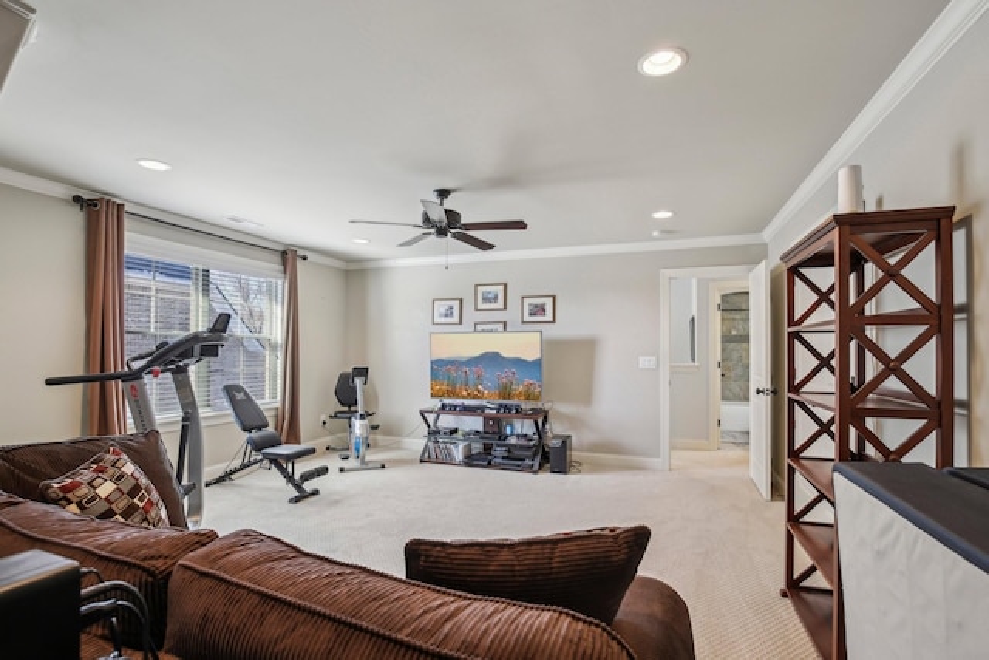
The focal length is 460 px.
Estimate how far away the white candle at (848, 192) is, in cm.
192.1
